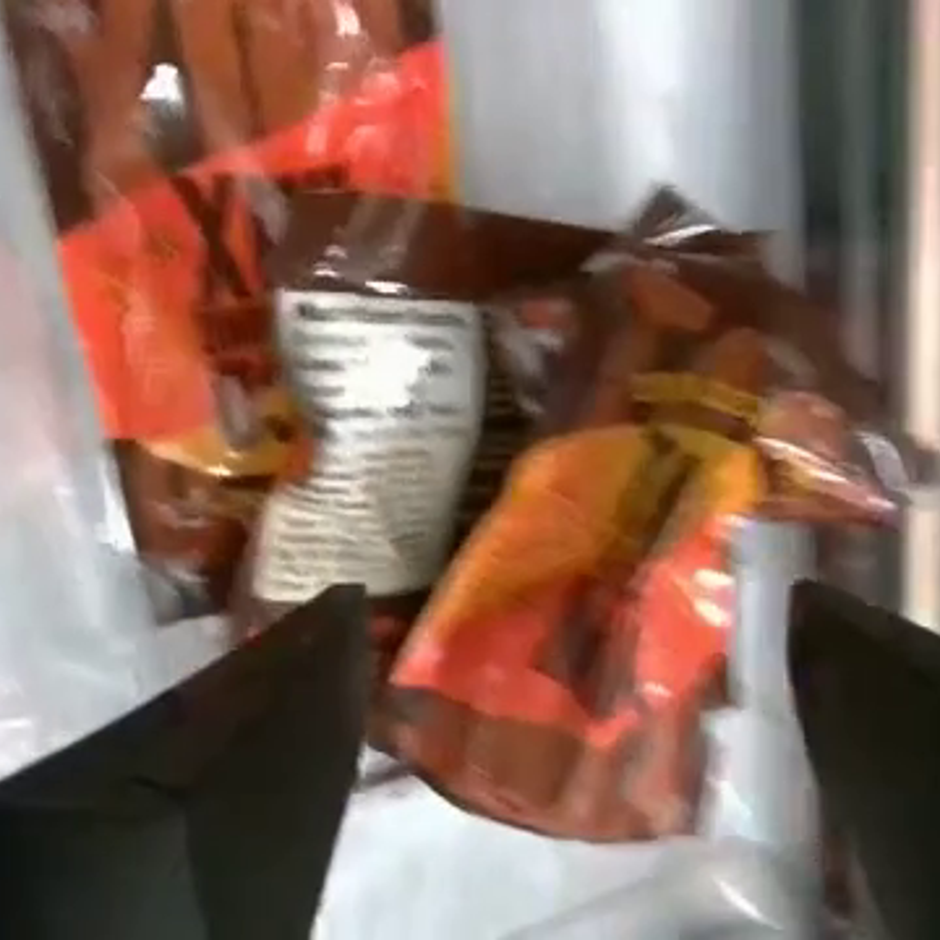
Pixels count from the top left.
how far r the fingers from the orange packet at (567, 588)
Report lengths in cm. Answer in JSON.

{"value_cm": 4.3}

